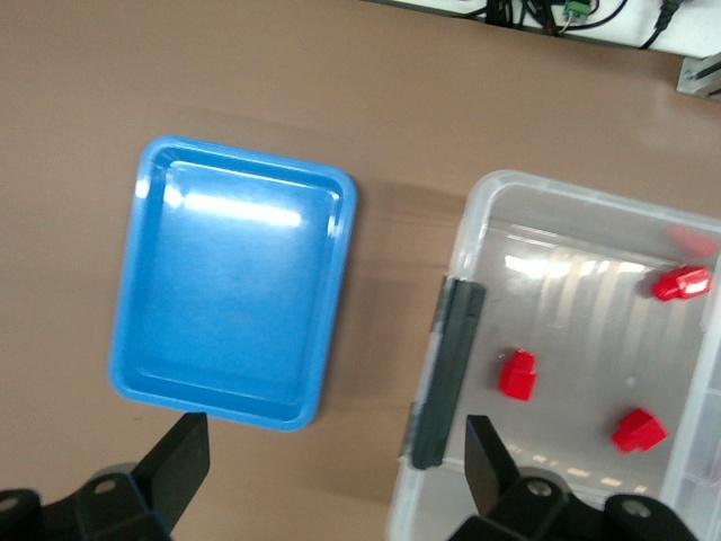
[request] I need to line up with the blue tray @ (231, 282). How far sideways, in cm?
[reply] 16.0 cm left
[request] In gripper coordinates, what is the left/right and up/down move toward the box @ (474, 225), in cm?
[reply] 10.7 cm right, then 8.6 cm up
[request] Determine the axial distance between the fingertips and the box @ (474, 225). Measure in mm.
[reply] 227 mm
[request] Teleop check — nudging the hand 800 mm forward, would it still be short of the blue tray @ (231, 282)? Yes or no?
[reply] no
